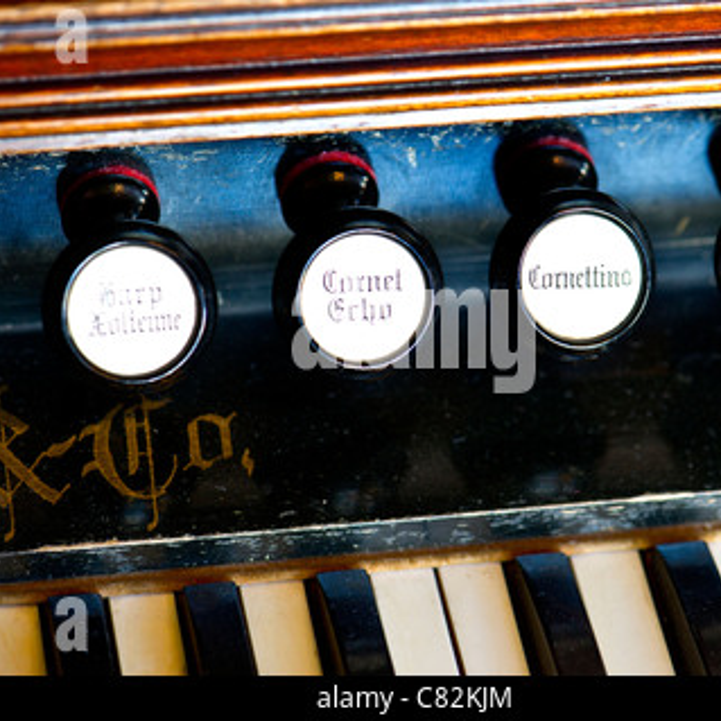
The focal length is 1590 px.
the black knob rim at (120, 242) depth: 29.9 cm.
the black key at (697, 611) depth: 34.2 cm.
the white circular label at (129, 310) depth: 30.0 cm.
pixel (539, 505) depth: 34.3 cm.
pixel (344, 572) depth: 34.4 cm.
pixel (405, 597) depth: 34.5 cm.
